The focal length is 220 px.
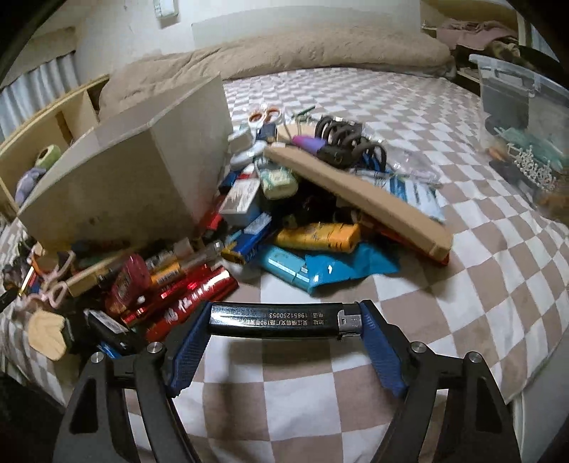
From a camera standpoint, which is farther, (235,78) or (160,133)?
(235,78)

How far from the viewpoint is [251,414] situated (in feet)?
0.31

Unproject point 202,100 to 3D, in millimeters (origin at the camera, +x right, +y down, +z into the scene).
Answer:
(-94, -161, 194)

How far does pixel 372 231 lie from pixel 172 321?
5.96 inches

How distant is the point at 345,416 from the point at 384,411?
0.072 feet

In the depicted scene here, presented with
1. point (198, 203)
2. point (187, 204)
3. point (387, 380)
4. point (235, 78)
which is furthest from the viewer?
point (235, 78)

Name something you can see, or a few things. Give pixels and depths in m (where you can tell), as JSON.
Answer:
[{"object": "clear plastic bin", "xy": [523, 117]}, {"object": "box", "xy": [128, 181], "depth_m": 0.136}, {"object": "black lighter", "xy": [274, 319], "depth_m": 0.106}]

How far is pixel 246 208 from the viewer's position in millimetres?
171

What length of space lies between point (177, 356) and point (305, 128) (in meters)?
0.29

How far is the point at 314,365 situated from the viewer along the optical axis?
11.1 cm

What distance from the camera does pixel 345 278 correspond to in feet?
0.45

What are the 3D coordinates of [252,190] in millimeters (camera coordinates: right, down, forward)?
(-29, -47, 182)

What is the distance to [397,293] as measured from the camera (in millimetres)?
129

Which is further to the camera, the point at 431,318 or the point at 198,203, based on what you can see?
the point at 198,203

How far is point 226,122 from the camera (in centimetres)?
30.0

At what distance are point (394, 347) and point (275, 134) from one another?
299 mm

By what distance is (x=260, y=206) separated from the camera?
181mm

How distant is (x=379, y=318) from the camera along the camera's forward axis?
93 mm
